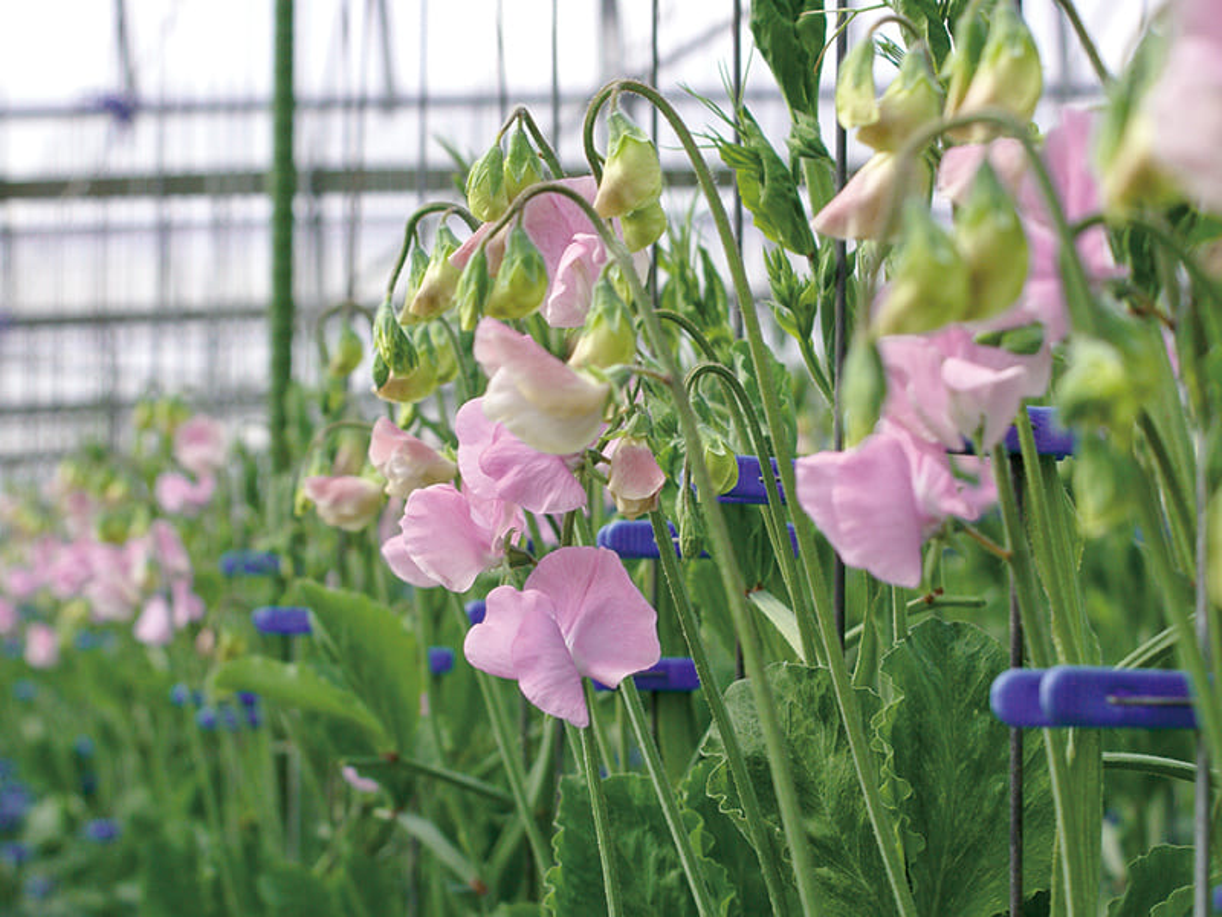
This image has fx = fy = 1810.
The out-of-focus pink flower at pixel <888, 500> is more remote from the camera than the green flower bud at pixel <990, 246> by 2.5in.
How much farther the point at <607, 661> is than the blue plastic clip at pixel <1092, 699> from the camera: 3.4in.
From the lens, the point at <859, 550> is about 15.7in away.
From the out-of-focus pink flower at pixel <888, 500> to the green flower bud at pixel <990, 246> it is 3.2in.
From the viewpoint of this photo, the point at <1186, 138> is 12.2in away.
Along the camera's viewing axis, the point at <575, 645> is 19.2in out.
